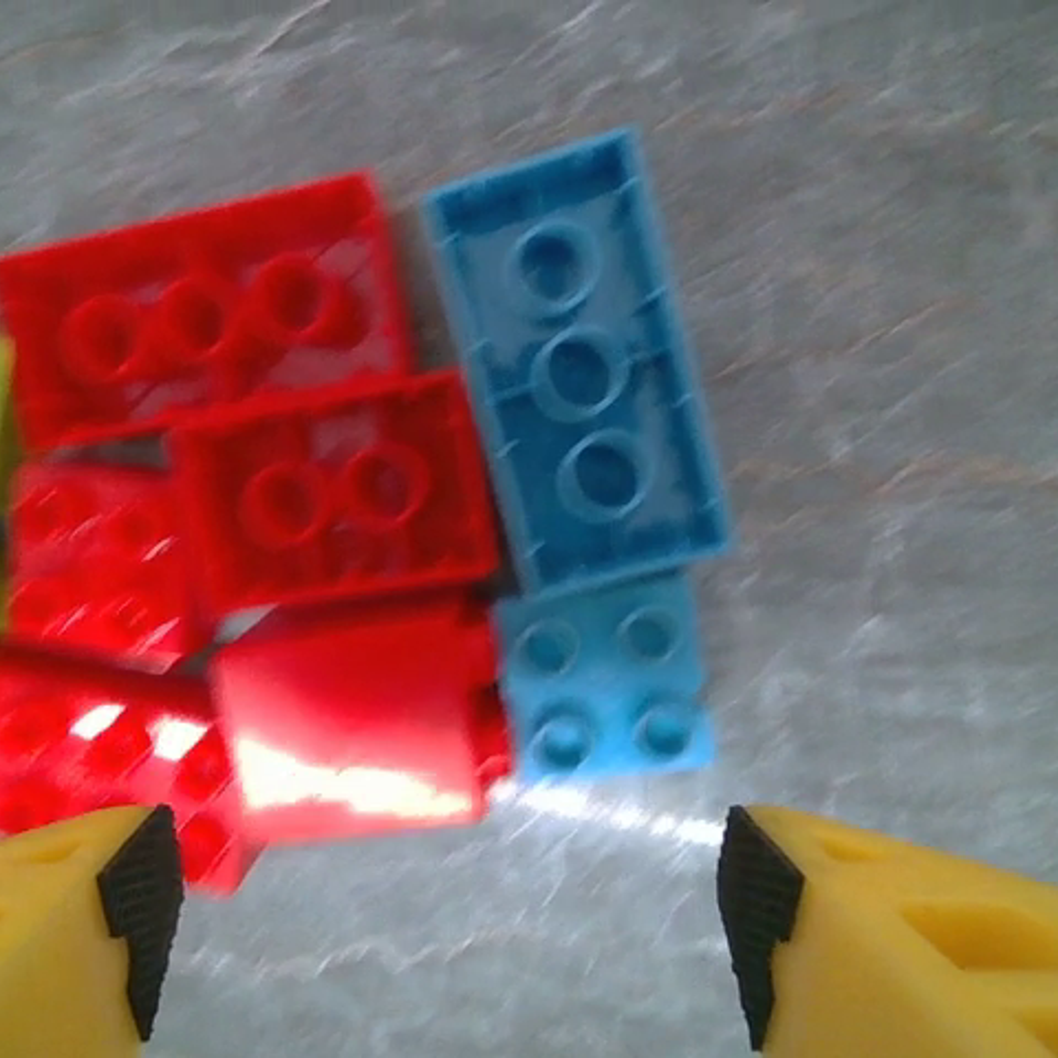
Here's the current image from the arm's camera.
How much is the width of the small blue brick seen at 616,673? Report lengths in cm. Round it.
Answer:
3 cm.
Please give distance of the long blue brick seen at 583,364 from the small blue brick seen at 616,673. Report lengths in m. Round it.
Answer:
0.05 m.
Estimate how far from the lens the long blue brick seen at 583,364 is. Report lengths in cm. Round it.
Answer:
13 cm.
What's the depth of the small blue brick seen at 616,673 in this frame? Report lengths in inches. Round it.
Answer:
5 in.
